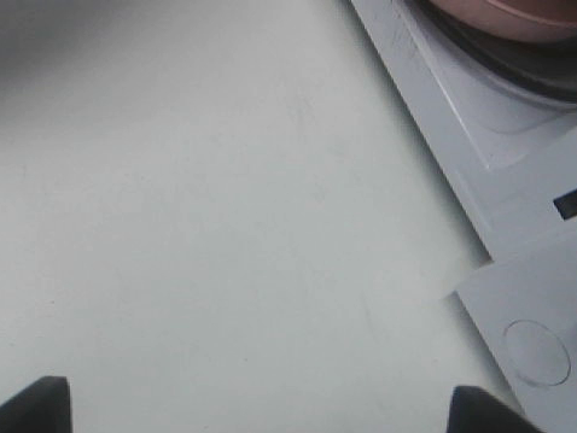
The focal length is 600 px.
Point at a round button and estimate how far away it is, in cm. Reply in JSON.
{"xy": [538, 356], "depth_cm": 29.8}
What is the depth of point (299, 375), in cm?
29.8
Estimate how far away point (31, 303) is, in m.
0.267
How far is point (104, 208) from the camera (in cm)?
29.1
